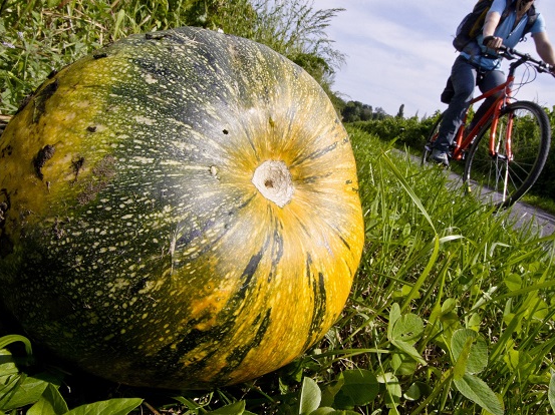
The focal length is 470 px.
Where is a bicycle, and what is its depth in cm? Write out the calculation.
Position in the image: (504, 137)
Opposite edges: (486, 191), (530, 57)
Size in pixels = sqrt((530 - 486)^2 + (191 - 57)^2) = 141 px
Actual size ≈ 88.1 cm
Depth = focal length * actual size / size in pixels = 470 * 88.1 / 141 = 293.7 cm
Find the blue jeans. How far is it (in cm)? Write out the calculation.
Position in the image: (465, 96)
Opposite edges: (438, 148), (481, 70)
Size in pixels = sqrt((481 - 438)^2 + (148 - 70)^2) = 89 px
Actual size ≈ 55.5 cm
Depth = focal length * actual size / size in pixels = 470 * 55.5 / 89 = 293.1 cm
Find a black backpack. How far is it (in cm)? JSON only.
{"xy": [482, 11], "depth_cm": 291.9}
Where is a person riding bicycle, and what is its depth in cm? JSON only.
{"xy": [487, 56], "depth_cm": 294.5}
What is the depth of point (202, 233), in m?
0.97
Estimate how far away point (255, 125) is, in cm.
109.6
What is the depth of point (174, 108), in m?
1.03
